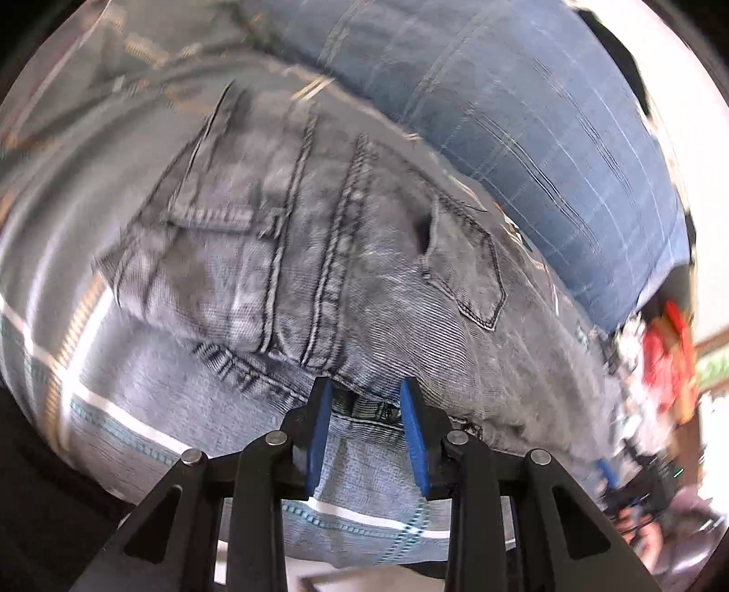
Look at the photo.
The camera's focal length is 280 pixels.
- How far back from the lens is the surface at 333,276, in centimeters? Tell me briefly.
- I'd say 12.0 centimetres.
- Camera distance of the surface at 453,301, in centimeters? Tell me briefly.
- Approximately 14.3 centimetres.
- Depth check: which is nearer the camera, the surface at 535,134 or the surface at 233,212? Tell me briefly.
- The surface at 233,212 is in front.
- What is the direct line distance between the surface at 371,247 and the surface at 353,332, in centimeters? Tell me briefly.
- roughly 4.3 centimetres
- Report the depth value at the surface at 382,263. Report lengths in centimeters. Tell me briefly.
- 13.2 centimetres, roughly.
